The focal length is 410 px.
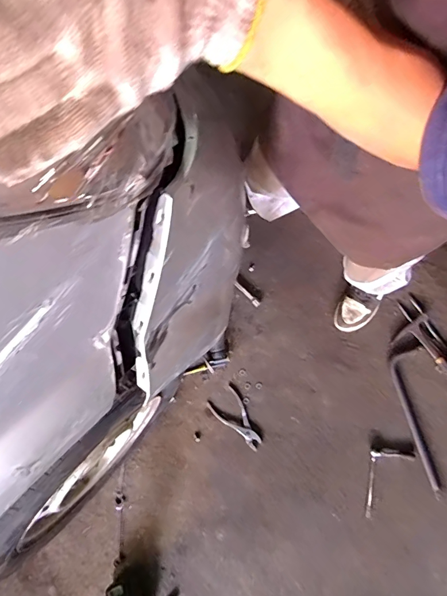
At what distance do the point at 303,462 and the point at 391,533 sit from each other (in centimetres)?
30.7

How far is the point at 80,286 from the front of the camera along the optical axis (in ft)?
1.139

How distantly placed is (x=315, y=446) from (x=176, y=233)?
1066 millimetres

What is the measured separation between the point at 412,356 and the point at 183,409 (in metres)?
0.766

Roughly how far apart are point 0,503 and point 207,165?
15.77 inches

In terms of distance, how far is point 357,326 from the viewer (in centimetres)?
130.9

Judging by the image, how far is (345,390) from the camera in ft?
4.242

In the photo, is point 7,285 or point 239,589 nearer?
point 7,285

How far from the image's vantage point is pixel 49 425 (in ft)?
1.388

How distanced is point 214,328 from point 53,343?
315mm

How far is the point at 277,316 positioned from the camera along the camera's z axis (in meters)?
1.356

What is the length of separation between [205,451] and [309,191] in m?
0.866

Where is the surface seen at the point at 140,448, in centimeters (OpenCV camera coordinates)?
(-26.1, 47.4, 129.2)

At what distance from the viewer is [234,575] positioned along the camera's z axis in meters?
1.199

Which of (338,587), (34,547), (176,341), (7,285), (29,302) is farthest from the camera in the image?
(338,587)

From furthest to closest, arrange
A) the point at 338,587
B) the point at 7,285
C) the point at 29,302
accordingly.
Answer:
the point at 338,587
the point at 29,302
the point at 7,285

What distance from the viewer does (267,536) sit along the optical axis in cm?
121.2

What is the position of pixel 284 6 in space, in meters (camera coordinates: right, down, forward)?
(0.031, -0.150, 0.211)

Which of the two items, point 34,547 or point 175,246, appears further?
point 34,547

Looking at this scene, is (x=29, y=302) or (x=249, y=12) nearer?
(x=249, y=12)

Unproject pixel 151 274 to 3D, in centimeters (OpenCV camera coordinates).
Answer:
(-7.5, -2.5, 43.0)

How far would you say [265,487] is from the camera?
124.5 cm

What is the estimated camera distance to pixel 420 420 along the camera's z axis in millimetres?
1338
